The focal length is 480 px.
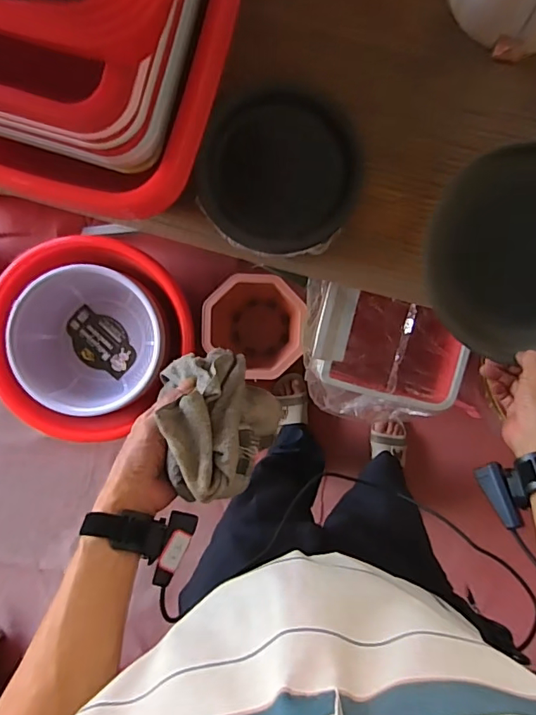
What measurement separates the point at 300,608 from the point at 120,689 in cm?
13.4

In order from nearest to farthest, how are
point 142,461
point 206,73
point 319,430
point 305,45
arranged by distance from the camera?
point 142,461
point 206,73
point 305,45
point 319,430

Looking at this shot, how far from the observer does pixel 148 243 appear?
1268 mm

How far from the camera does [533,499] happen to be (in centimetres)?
45.7

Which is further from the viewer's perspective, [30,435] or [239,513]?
[30,435]

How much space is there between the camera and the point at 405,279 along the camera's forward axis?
0.66 metres

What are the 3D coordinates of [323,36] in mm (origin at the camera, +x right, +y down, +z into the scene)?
(80, -451, 659)

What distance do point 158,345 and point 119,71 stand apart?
2.566 ft

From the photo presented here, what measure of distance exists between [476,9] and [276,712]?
74.0 centimetres

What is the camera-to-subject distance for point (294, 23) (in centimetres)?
66.4

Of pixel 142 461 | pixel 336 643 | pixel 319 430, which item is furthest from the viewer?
pixel 319 430

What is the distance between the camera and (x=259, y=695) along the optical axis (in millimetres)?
281

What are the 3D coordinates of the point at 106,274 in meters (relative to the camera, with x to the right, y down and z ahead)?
(-0.393, -0.208, 1.228)

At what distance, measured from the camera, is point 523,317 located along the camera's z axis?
0.57 metres

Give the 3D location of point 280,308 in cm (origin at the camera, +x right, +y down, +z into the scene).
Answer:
(4.1, -13.6, 130.2)

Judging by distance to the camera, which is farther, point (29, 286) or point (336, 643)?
point (29, 286)

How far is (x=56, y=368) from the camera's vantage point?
126.5 centimetres

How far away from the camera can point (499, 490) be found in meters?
0.49

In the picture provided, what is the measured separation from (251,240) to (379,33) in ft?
1.12

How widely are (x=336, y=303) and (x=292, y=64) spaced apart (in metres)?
0.36

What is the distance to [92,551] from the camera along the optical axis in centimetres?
45.1

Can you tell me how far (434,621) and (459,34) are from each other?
2.354 feet

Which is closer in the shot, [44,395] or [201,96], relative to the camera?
[201,96]
